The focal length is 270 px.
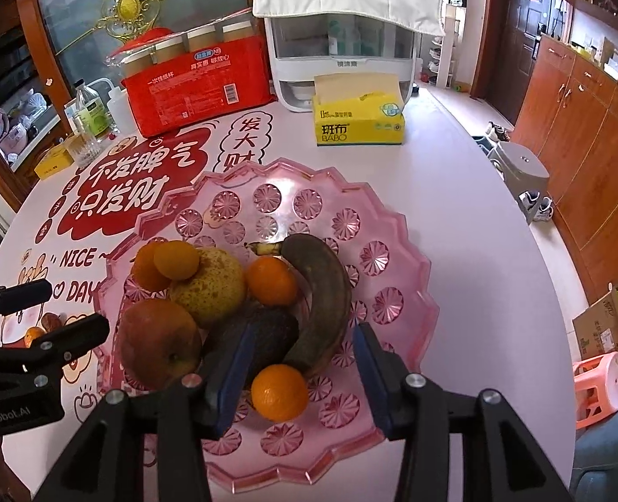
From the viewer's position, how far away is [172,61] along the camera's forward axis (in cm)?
34.9

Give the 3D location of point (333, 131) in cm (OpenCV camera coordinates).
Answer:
(3.6, -17.0, 35.4)

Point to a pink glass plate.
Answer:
(393, 237)

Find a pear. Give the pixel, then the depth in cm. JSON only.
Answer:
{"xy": [213, 286], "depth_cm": 19.2}

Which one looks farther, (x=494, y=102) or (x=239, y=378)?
(x=494, y=102)

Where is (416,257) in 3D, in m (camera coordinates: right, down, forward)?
(0.078, 0.004, 0.186)

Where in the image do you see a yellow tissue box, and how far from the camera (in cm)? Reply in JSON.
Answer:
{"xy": [358, 119], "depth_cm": 33.9}

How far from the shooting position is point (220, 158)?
1.254ft

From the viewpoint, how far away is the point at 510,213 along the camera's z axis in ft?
0.952

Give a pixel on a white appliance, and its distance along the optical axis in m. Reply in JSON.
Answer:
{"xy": [341, 44], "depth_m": 0.337}

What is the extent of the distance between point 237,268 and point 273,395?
0.349 ft

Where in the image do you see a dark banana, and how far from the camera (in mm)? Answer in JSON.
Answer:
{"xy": [323, 299], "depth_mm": 198}

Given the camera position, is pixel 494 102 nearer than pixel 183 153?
No

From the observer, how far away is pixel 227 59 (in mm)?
380

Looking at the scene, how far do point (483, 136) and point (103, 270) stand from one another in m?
2.217

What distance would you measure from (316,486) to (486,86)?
337.0 centimetres

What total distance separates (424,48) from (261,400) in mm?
3236

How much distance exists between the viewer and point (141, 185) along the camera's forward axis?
0.367 meters

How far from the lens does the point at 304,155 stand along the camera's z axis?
14.53 inches

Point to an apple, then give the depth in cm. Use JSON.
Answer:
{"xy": [156, 347], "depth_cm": 14.1}

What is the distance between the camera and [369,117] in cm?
33.7

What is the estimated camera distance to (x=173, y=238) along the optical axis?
24.3 centimetres

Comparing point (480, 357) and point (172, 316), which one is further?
point (480, 357)
